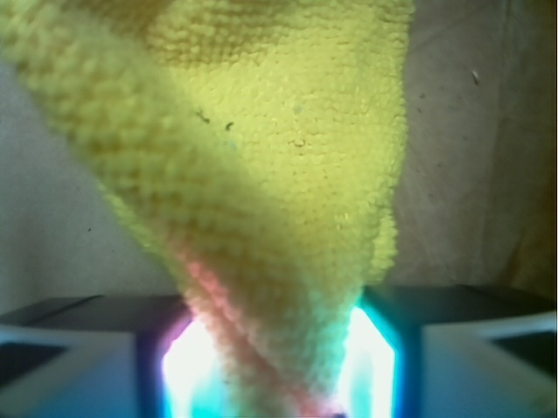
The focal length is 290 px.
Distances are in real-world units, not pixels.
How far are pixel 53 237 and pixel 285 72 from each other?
60mm

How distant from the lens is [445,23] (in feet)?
0.22

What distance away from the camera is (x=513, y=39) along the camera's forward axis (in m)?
0.07

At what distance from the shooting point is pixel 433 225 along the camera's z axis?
0.233ft

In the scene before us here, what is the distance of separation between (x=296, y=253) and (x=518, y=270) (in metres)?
0.06

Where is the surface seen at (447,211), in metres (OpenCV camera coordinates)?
(0.047, -0.001, 0.071)

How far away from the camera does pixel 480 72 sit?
69mm

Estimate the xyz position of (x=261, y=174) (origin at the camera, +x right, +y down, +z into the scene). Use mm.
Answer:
(-1, -8, 56)

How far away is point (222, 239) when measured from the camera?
0.05m

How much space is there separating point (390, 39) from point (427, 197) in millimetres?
37

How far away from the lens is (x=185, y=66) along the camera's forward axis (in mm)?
53

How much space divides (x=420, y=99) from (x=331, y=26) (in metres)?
0.03

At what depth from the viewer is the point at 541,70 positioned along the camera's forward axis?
0.213 ft

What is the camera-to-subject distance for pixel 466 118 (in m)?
0.07

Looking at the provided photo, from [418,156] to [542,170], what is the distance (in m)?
0.04

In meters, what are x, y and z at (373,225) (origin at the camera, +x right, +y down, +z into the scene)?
(0.023, 0.003, 0.061)

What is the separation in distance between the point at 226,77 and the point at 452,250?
6.9 centimetres

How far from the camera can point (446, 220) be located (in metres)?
0.07
